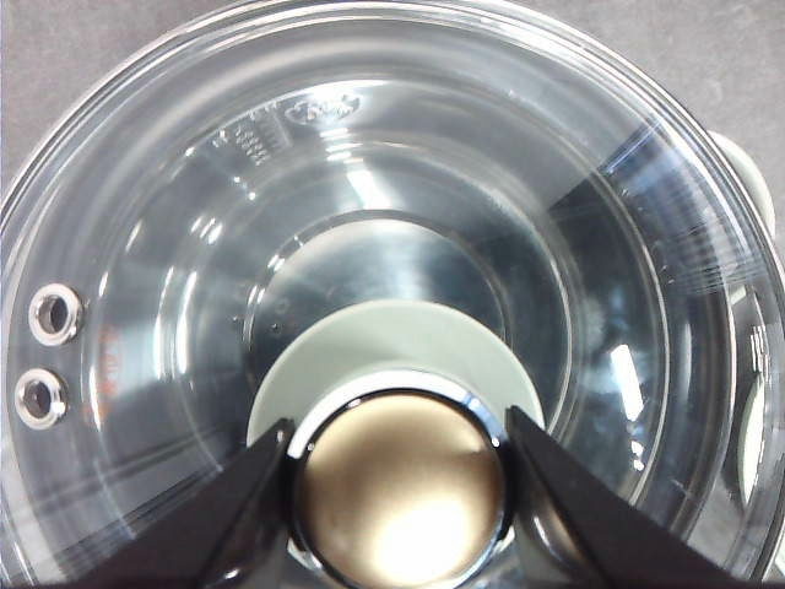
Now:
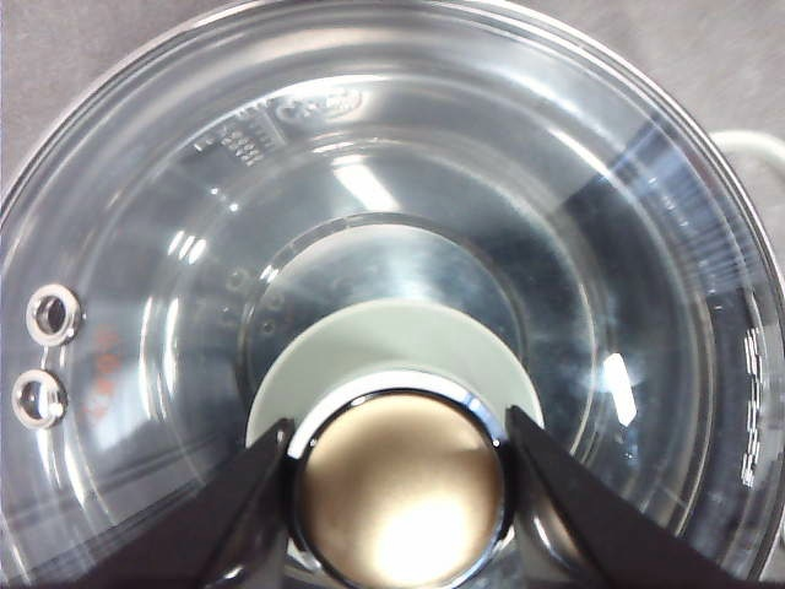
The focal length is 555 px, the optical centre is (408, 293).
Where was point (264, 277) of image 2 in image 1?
[269, 268]
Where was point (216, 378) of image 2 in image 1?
[224, 356]
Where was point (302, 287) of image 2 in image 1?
[304, 279]
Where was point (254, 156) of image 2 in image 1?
[262, 156]
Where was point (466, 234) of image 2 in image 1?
[455, 229]
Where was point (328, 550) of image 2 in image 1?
moved
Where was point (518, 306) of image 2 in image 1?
[500, 292]
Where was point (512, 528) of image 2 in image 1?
on the gripper
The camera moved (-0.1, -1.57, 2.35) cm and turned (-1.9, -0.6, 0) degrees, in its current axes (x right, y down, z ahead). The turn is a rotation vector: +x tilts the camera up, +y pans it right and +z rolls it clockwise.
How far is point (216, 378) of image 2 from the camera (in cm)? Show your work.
Match in image 1: (224, 356)
Lens distortion: small
Corrected for the turn = (224, 356) rotated by (1.9, 0.6, 0) degrees = (231, 337)
Shift in y = 337 - 378 = -41 px
Pixels from centre = 337 - 293 = 44 px
Depth = (focal length · move down - pixels from centre · move ahead) / shift = (555 · (-1.57) - 44 · 2.35) / (-41) = (-871.35 - 103.4) / (-41) = -974.75 / (-41) = 23.8 cm
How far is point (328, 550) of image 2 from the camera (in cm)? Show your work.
Match in image 1: it moved, so can't triangulate
Depth ≈ 9.3 cm
